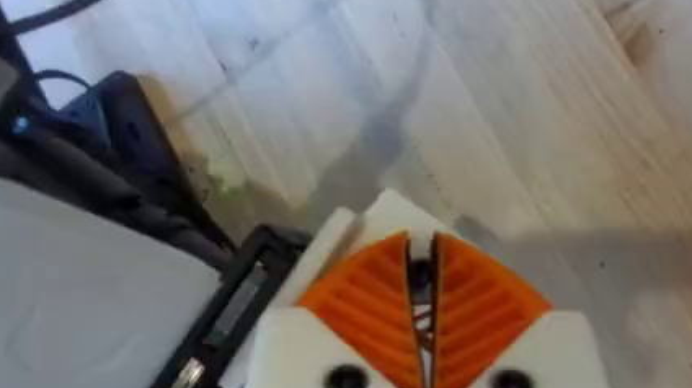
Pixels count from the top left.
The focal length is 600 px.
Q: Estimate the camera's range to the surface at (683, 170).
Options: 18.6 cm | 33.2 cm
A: 33.2 cm
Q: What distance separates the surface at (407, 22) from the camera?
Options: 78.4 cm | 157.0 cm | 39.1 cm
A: 39.1 cm
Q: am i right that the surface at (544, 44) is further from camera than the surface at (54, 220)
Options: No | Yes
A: Yes
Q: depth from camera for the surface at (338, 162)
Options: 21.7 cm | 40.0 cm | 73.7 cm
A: 40.0 cm
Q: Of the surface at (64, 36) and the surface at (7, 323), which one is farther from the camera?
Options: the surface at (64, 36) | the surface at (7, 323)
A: the surface at (64, 36)
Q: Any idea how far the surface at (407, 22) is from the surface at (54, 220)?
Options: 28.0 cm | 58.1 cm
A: 28.0 cm
